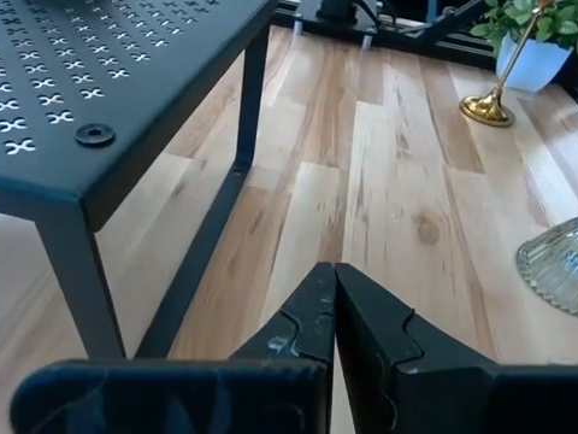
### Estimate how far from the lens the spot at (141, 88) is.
12.7 centimetres

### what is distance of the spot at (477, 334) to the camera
23.6 centimetres

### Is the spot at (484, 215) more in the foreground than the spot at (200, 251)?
no

